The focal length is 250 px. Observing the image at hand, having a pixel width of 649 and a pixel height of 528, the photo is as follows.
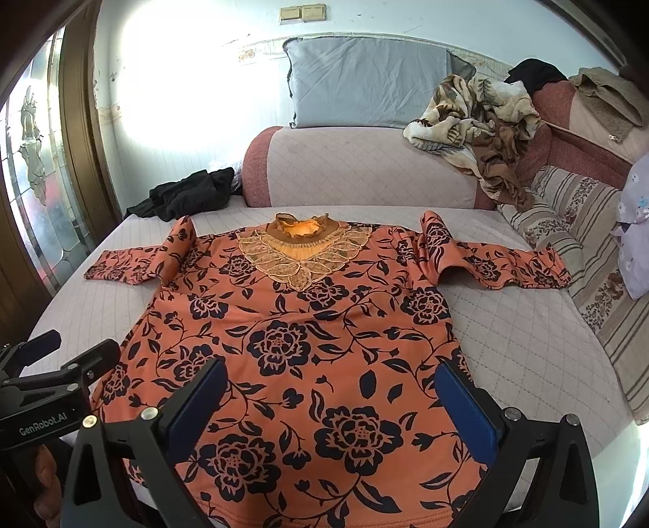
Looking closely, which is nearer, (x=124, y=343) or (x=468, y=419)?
(x=468, y=419)

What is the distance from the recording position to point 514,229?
1.843ft

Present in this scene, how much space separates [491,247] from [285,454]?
0.535 m

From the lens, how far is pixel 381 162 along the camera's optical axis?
2.137ft

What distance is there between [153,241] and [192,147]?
573mm

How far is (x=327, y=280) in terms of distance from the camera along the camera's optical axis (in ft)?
1.283

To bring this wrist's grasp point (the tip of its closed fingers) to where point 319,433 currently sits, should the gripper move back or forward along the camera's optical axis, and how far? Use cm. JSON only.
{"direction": "forward", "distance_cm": 8.2}

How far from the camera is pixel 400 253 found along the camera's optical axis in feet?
1.473

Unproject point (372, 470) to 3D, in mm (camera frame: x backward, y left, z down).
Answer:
(-183, -41, 174)

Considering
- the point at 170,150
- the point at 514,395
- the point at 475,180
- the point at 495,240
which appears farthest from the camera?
the point at 170,150

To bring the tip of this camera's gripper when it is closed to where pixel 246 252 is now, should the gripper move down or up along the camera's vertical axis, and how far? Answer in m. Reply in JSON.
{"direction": "up", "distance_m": 0.096}

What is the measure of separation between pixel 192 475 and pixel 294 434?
11.8 cm

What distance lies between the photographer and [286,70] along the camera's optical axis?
67.1 cm

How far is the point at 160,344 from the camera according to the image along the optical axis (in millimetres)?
282

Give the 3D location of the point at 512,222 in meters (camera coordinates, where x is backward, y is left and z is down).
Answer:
(-0.572, -0.538, -0.179)

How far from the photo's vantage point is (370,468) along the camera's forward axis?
0.184 metres

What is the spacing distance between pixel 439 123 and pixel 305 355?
71.0 cm

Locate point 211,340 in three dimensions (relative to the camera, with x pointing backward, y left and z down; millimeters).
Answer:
(-295, 154, 75)

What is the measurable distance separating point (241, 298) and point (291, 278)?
0.282ft

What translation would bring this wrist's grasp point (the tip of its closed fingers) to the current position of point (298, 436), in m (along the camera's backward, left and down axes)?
(-0.078, 0.031, 0.111)

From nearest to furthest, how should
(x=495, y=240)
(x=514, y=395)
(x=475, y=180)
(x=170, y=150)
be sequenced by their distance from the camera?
(x=514, y=395), (x=495, y=240), (x=475, y=180), (x=170, y=150)

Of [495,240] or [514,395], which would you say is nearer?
[514,395]

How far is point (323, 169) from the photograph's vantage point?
65.8 cm

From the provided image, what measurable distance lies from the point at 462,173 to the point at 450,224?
9.61 inches

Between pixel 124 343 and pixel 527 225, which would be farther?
pixel 527 225

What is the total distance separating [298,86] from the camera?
2.013 feet

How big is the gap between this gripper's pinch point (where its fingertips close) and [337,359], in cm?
16.3
